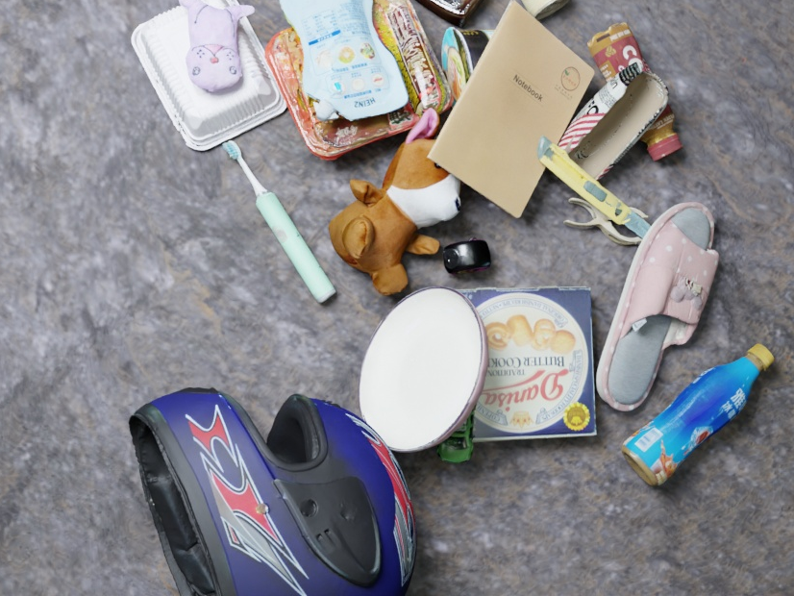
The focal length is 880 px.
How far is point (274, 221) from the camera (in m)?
1.041
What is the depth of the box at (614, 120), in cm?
107.6
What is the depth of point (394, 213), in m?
0.968
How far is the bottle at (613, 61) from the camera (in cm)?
111.2
